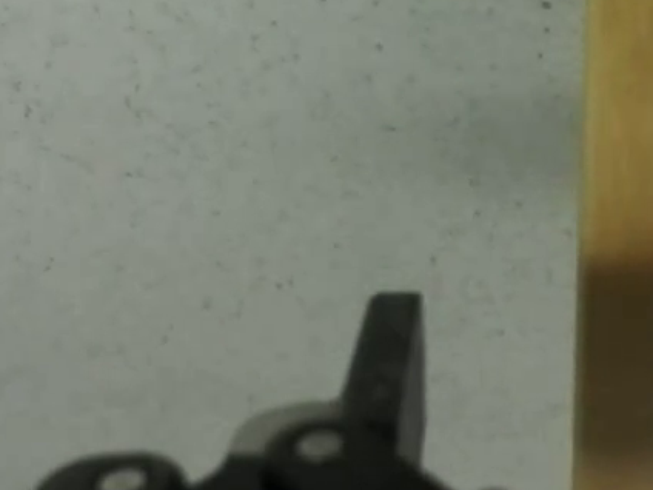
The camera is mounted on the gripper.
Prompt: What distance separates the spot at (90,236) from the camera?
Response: I'd say 14.6 in.

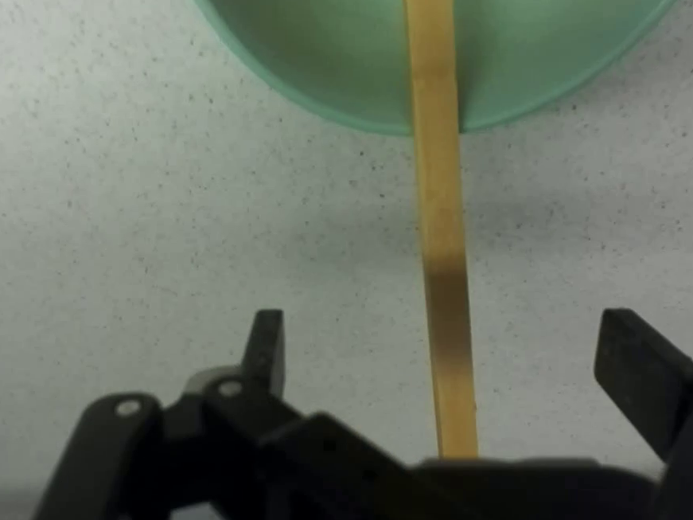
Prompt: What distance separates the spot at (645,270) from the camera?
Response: I'd say 14.4 in.

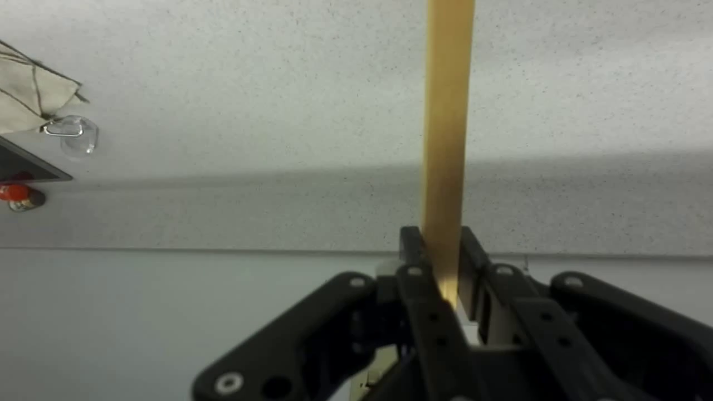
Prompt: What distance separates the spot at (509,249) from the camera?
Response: I'd say 18.4 in.

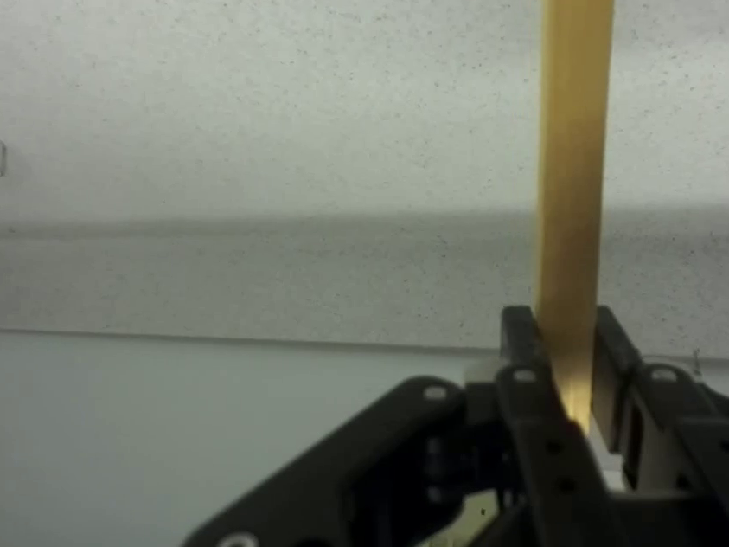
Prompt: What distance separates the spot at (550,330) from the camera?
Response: I'd say 5.8 in.

